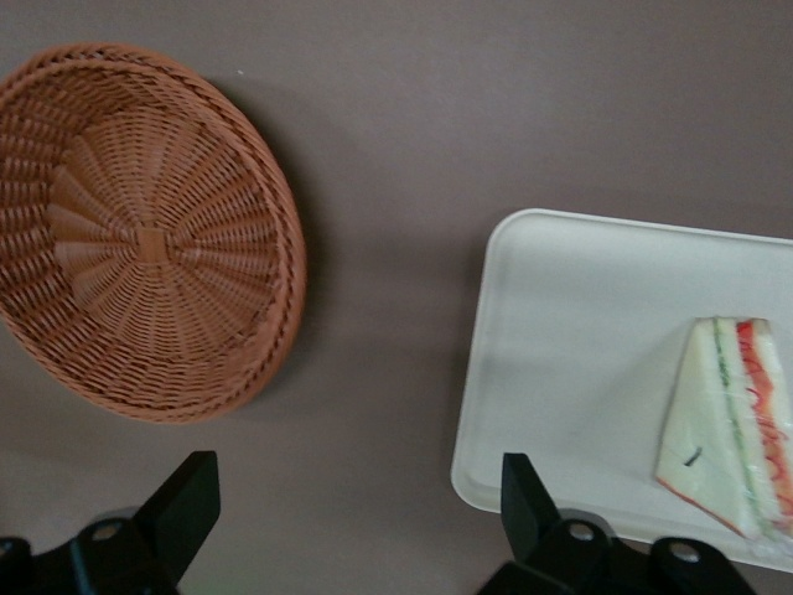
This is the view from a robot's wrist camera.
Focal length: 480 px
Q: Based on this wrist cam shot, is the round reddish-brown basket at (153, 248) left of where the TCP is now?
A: Yes
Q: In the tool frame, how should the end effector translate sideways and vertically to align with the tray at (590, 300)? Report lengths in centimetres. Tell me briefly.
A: It's 15.9 cm right and 2.1 cm up.
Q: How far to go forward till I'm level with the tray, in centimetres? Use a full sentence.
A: The approach depth from the fingertips to the tray is about 20.9 cm.
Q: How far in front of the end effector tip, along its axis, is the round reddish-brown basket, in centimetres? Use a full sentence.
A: In the pointing direction, the distance still to close between the jaws and the round reddish-brown basket is 25.6 cm.
